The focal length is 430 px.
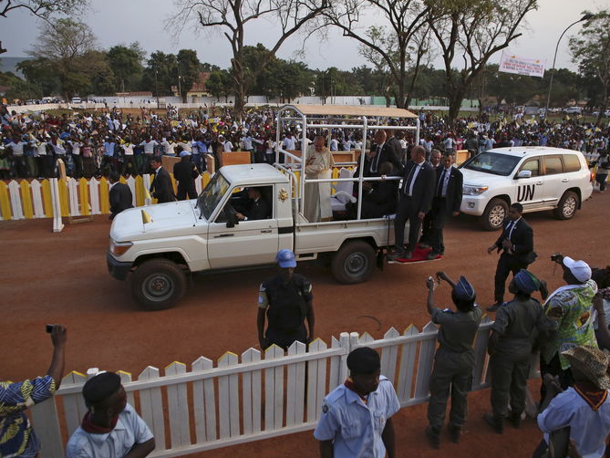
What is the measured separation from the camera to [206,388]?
3.57 meters

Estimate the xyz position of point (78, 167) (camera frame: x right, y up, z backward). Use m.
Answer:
(-8.53, 2.32, -16.14)

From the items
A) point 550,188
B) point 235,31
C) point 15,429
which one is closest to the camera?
point 15,429

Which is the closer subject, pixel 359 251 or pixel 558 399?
pixel 558 399

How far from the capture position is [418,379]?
433cm

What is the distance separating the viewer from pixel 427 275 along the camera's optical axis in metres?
8.06

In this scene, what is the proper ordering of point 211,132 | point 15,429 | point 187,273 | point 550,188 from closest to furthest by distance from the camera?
point 15,429 → point 187,273 → point 550,188 → point 211,132

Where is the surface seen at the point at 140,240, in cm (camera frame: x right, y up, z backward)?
(-229, -16, -598)

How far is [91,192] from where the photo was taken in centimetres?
1056

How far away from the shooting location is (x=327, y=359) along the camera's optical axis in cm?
424

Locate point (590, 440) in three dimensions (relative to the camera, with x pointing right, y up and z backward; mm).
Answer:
(1742, -1291, -2700)

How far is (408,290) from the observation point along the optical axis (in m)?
7.34

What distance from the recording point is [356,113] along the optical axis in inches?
264

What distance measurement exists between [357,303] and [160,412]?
389 cm

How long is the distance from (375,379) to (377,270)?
231 inches

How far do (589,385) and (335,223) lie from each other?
179 inches

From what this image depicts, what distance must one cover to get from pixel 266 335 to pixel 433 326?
5.27 ft

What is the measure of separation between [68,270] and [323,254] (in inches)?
181

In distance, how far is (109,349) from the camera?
17.4ft

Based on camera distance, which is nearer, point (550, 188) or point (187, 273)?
point (187, 273)

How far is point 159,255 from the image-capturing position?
6189 millimetres

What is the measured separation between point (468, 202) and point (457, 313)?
24.4ft

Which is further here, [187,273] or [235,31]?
[235,31]
